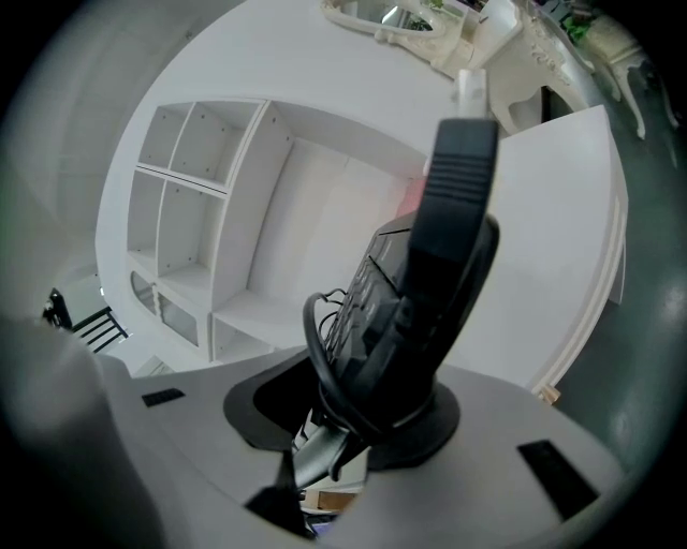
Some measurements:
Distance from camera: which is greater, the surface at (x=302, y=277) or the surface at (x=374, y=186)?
the surface at (x=302, y=277)
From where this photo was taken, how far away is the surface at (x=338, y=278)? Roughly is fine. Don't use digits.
fifty-one centimetres
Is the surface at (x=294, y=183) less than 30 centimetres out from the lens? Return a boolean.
false
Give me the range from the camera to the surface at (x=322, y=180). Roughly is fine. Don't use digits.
forty-five centimetres
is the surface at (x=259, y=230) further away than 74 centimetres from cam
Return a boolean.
false
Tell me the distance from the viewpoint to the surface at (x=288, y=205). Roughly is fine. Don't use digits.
forty-seven centimetres
